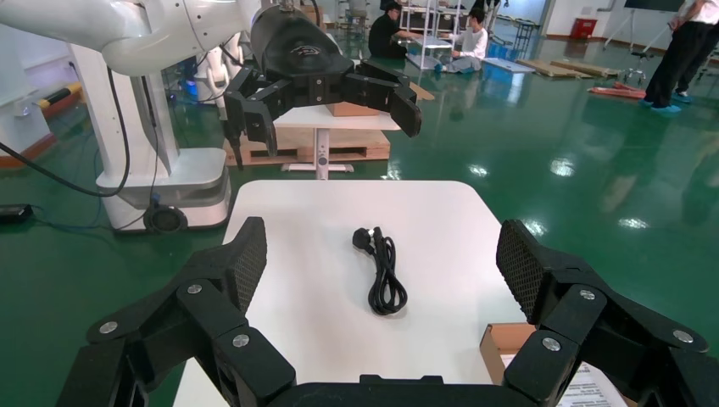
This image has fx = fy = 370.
Question: What's the depth of pixel (545, 200) in this frame? Tell me briefly.
Answer: Roughly 230.1 centimetres.

Question: Does pixel (50, 375) appear deeper in the image than pixel (404, 267)? True or false?
Answer: true

Question: Is pixel (139, 273) at a shallower depth than pixel (598, 390)? True or false?
Answer: false

Question: Is pixel (387, 287) more distant from the camera than 30 centimetres? True or false?
Answer: true

Question: Depth of pixel (479, 260) from the viewer? Tell me briefly.
Answer: 69.6 centimetres.

Question: Measure how far pixel (50, 375) and pixel (479, 260) are from each other. Tell me briefly.
Answer: Somewhere around 151.4 centimetres.

